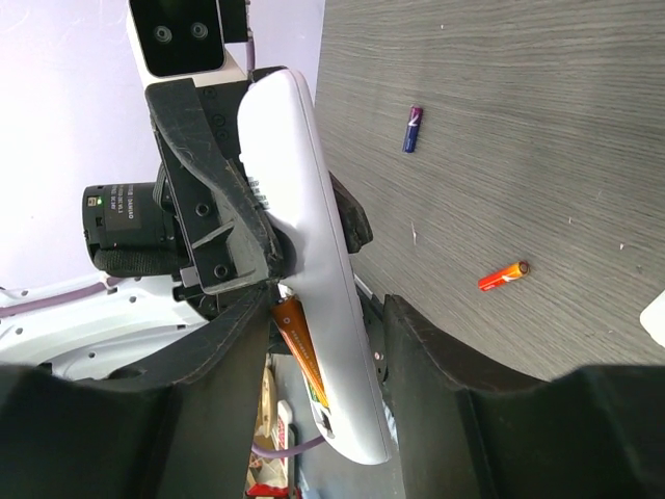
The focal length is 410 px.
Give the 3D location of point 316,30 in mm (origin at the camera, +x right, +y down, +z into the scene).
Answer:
(-27, -327, 606)

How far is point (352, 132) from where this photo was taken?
20.29 inches

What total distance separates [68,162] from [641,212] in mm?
677

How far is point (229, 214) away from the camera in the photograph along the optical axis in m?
0.165

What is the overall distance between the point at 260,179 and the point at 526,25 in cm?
24.3

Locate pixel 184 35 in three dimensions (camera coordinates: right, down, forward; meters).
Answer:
(-0.076, -0.108, 0.204)

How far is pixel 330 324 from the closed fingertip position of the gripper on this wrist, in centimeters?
1.6

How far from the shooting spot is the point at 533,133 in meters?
0.273

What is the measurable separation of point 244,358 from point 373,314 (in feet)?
1.257

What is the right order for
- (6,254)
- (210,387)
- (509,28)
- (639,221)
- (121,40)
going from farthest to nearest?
(6,254), (121,40), (509,28), (639,221), (210,387)

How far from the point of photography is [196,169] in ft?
0.527

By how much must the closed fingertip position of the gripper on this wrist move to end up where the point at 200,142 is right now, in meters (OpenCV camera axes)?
(-0.054, -0.063, 0.023)

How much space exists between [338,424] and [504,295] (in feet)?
0.672

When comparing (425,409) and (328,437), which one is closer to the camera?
(425,409)

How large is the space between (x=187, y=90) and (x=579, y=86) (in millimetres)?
223

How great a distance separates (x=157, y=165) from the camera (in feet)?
2.087

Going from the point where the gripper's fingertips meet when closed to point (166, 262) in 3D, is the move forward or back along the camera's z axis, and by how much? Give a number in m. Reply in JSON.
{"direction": "forward", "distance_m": 0.132}

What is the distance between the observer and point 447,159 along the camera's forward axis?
1.161ft

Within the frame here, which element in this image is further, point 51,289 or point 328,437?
point 51,289

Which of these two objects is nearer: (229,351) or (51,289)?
(229,351)

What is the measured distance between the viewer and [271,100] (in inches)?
4.84

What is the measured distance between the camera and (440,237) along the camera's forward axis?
1.213 feet

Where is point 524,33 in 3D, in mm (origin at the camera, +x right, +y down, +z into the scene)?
(130, -147, 275)

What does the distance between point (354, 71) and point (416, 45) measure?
129 millimetres

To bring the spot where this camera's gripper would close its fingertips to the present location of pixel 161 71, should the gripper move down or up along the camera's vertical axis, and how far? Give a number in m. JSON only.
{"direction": "up", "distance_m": 0.109}

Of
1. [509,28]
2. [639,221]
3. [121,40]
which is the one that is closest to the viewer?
[639,221]

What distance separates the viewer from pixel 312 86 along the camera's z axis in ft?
2.099
